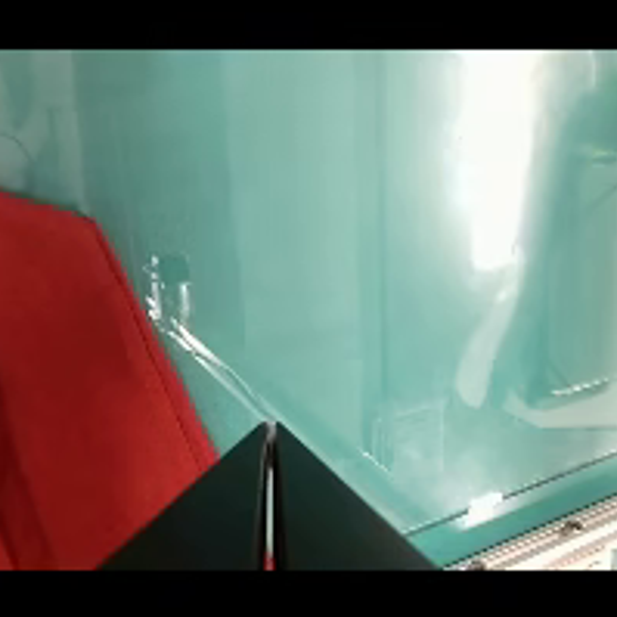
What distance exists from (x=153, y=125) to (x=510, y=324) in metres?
0.205

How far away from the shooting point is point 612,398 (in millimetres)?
430

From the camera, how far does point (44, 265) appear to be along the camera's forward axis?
0.833ft

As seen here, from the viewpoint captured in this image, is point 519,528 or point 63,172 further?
point 519,528

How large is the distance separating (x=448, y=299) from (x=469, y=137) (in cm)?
7.4

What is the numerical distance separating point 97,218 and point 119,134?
31mm

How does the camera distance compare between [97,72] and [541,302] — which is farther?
[541,302]

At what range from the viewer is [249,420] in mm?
320

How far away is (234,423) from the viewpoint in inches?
12.48

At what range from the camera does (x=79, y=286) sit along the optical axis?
261 millimetres

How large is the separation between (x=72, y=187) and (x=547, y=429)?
0.283 metres

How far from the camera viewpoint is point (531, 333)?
0.386 m

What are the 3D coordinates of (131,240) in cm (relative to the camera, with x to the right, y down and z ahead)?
(-6.6, -2.5, 27.5)

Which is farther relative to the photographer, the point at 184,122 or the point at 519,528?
the point at 519,528

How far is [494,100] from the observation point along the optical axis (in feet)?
1.099

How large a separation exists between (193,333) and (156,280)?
2.7cm

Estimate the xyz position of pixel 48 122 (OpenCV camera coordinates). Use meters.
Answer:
(-0.088, -0.063, 0.250)

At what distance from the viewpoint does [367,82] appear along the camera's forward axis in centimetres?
30.4

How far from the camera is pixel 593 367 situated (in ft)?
1.362

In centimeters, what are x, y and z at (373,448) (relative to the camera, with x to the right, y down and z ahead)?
(3.1, 6.7, 35.7)
